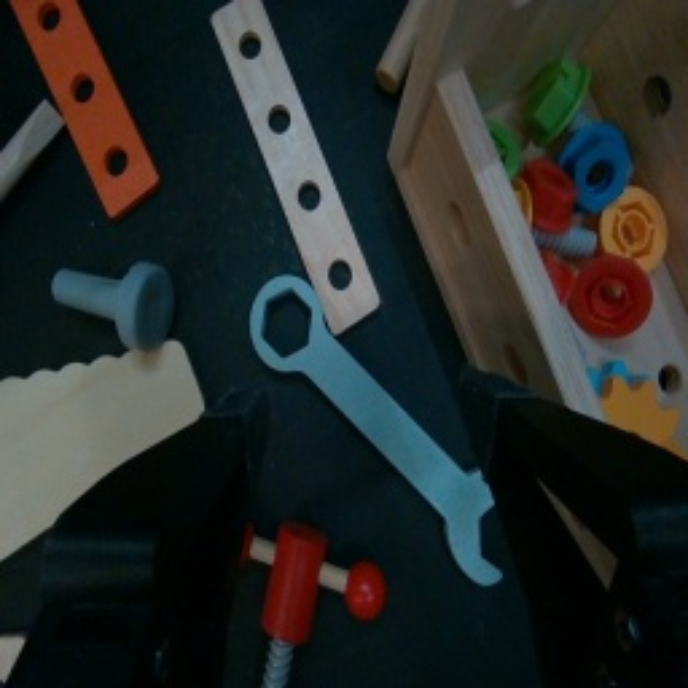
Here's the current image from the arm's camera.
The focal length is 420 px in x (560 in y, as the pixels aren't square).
What's the distance from my viewpoint to pixel (245, 240)? I need it in cm.
=> About 21.4 centimetres
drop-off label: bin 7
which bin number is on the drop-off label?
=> bin 7
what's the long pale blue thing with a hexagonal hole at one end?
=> It's a toy wrench.
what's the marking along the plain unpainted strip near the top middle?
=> a row of four round holes
Has the blue wrench at pixel (374, 420) got more than 35 centimetres of space between it and the camera? Write 1 for yes and 0 for no.
=> 0
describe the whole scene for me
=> Toy workshop parts are spread on a dark surface, including a light blue wrench, holed strips, a grey-blue bolt and a red screwdriver-like piece with a crossbar. A wooden box on the right holds colourful nuts, bolts and a gear. Dark gripper fingers come in from the lower left and right.
